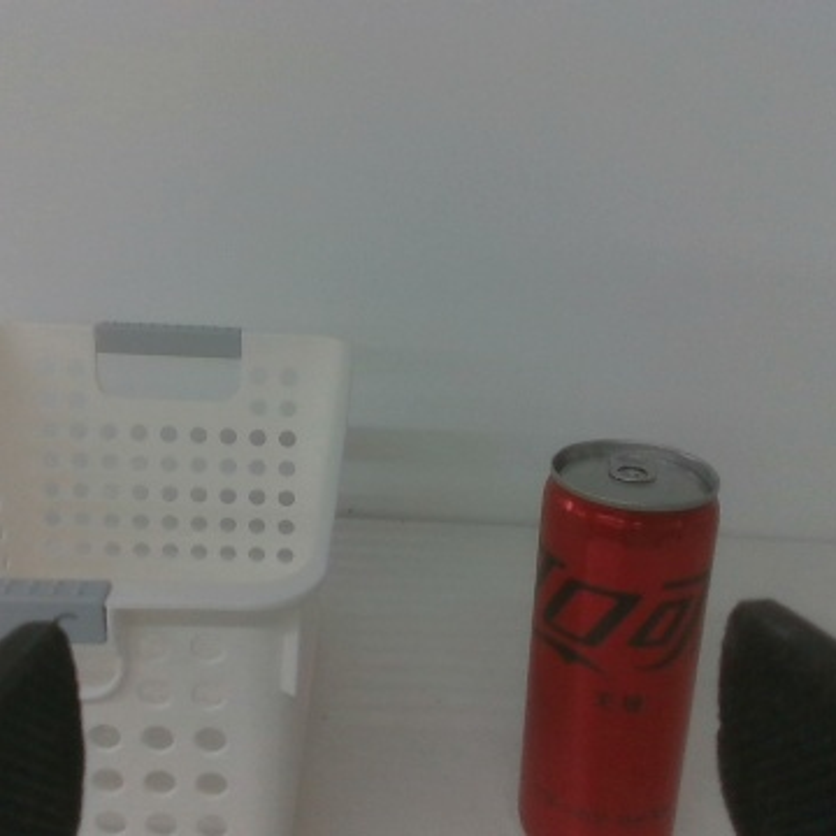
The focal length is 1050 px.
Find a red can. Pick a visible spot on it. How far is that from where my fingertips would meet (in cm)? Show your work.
Where the fingertips would meet: at (411, 676), depth ≈ 11.9 cm
Red can: at (632, 491), depth ≈ 31.6 cm
Forward = object depth − fingertip depth = 31.6 − 11.9 = 19.7 cm
Right of the fingertips ≈ 7.3 cm
Down from the fingertips ≈ -0.8 cm
Straight-line distance = √(forward² + right² + down²) = √(19.7² + 7.3² + (-0.8)²) = 21.0 cm
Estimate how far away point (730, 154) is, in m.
0.56
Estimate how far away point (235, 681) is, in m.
0.29
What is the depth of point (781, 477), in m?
0.63
